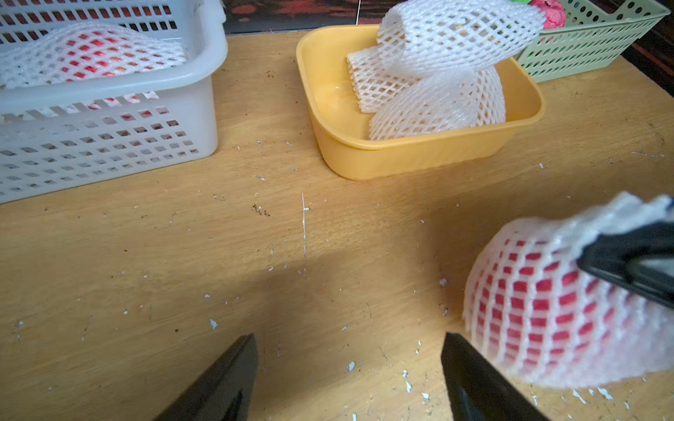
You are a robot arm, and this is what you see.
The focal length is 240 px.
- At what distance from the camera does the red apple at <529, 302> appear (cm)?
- Looks like 12.2cm.
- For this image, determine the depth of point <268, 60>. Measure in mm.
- 318mm, roughly.
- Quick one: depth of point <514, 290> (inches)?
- I'd say 5.1in.
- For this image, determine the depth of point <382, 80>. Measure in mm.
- Somewhere near 252mm.
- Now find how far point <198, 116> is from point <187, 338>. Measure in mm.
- Around 155mm.
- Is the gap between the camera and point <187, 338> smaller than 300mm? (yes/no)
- Yes
